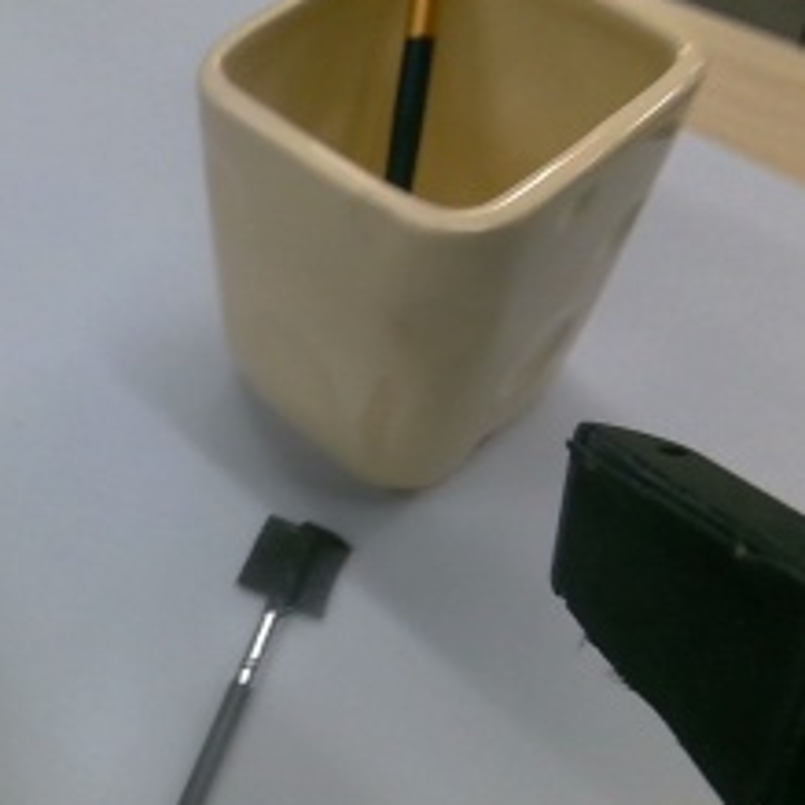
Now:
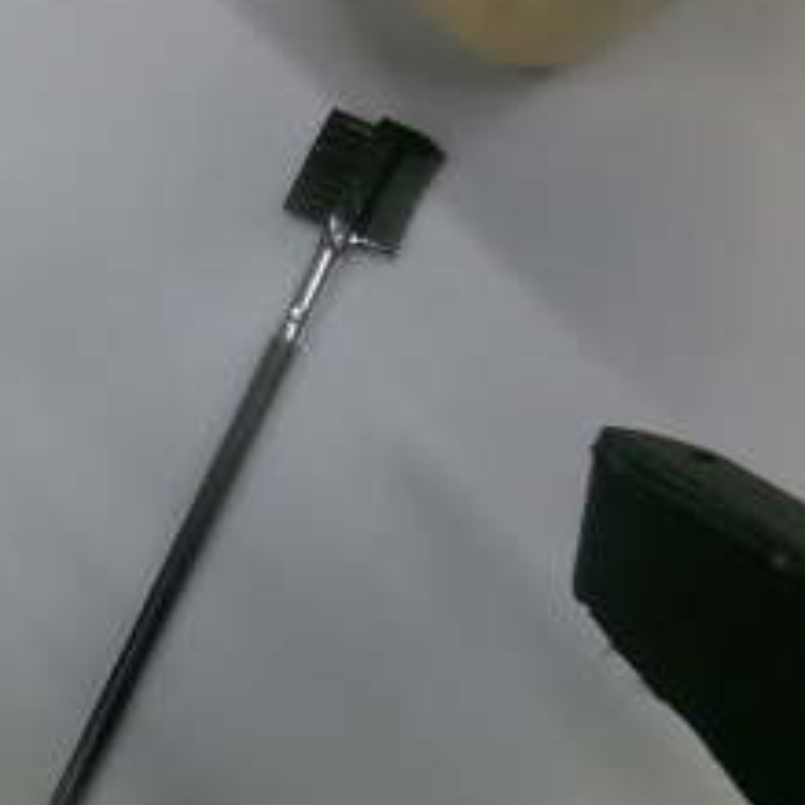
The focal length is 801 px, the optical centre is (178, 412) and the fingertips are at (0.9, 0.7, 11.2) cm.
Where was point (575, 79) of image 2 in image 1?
[434, 498]
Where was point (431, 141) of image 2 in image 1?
[340, 538]
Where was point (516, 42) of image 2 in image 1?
[389, 468]
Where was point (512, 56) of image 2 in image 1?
[388, 480]
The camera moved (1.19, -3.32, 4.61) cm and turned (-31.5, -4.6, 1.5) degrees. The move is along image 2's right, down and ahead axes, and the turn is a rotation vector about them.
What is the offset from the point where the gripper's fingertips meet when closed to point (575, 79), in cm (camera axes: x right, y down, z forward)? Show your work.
In image 1: (434, 498)
Lens distortion: too large to triangulate
Depth ≈ 15.6 cm
Right of the camera = (x − centre x) × depth ÷ focal length = (575 − 178) × 15.6 ÷ 801 = 7.7 cm
Down from the camera = (y − centre y) × depth ÷ focal length = (79 − 412) × 15.6 ÷ 801 = -6.5 cm
Offset = (right, down, depth) − fingertips = (7.7, -6.5, 15.6) − (0.9, 0.7, 11.2) = (6.8, -7.2, 4.4) cm
If I closed now, would that point be between the fingertips? no
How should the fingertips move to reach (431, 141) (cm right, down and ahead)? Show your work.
In image 1: (340, 538)
Lens distortion: small
Corrected for the turn = (340, 538) rotated by (31.5, 4.6, -1.5) degrees = (421, 71)
Disparity in y = 71 − 141 = -70 px
Pixels from centre = 71 − 412 = -341 px
Depth = (focal length × move down − pixels from centre × move ahead) ÷ disparity = (801 × (-3.32) − (-341) × 4.61) ÷ (-70) = (-2659.32 − (-1572.01)) ÷ (-70) = -1087.31 ÷ (-70) = 15.5 cm
Right of the camera = (x − centre x) × depth ÷ focal length = (431 − 178) × 15.5 ÷ 801 = 4.9 cm
Down from the camera = (y − centre y) × depth ÷ focal length = (141 − 412) × 15.5 ÷ 801 = -5.2 cm
Offset = (right, down, depth) − fingertips = (4.9, -5.2, 15.5) − (0.9, 0.7, 11.2) = (4.0, -5.9, 4.3) cm
If I closed now, would that point be between the fingertips? no
